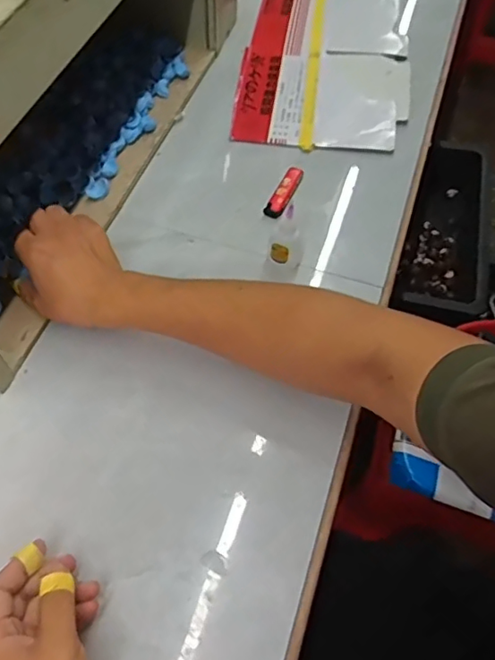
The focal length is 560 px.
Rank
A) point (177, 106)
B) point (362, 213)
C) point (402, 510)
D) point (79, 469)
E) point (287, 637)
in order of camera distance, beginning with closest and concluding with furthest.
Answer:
point (287, 637)
point (79, 469)
point (362, 213)
point (177, 106)
point (402, 510)

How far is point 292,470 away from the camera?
0.503 m

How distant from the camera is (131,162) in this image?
0.670 metres

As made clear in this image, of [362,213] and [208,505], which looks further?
[362,213]

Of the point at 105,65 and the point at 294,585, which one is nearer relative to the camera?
the point at 294,585

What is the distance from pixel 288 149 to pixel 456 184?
607 mm

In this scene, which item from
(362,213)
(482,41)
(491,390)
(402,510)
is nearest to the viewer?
(491,390)

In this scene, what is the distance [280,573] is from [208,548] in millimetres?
61

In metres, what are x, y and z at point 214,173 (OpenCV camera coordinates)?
(-0.043, -0.194, 0.690)

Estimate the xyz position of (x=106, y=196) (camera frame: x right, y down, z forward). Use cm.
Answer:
(-16.7, -15.6, 64.2)

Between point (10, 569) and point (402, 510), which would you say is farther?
point (402, 510)

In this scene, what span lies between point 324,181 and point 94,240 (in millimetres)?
287

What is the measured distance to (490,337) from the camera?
0.861 m

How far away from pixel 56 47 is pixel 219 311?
0.250m

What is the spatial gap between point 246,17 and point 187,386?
59.9cm

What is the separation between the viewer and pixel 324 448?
0.512 metres

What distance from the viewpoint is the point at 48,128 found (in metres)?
0.682

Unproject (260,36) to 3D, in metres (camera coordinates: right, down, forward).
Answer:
(0.016, -0.426, 0.810)

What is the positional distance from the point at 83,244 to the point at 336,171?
0.324 meters

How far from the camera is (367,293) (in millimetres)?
609

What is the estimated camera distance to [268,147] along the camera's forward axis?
2.299ft

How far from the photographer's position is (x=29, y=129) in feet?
2.224

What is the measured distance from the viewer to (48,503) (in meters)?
0.483
